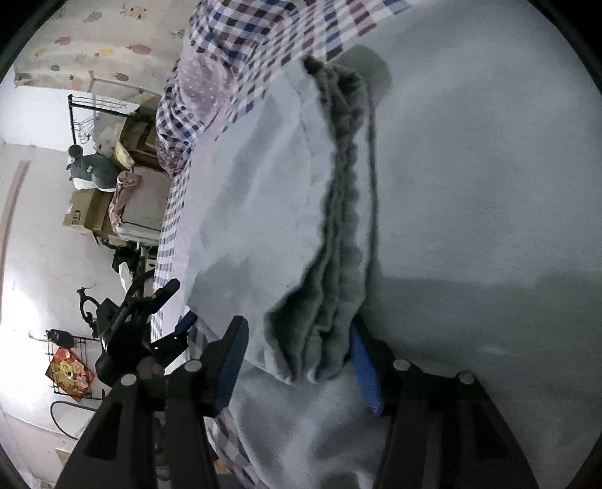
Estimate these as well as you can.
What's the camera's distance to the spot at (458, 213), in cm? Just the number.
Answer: 8.8
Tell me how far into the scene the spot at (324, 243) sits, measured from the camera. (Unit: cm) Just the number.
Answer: 12.6
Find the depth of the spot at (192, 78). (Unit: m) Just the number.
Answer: 0.462
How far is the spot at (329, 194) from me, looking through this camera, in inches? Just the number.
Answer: 5.1
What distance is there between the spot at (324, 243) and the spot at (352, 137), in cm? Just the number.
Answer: 7.6
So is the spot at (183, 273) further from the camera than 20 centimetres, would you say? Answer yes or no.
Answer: Yes.
